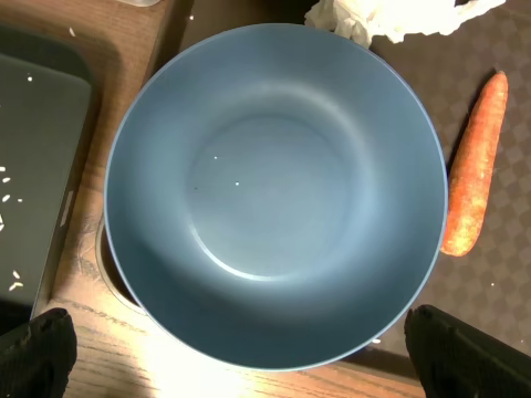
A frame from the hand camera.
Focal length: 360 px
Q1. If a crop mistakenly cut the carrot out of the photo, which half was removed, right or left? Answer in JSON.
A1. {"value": "right"}

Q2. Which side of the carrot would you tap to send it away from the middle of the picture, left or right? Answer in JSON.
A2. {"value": "left"}

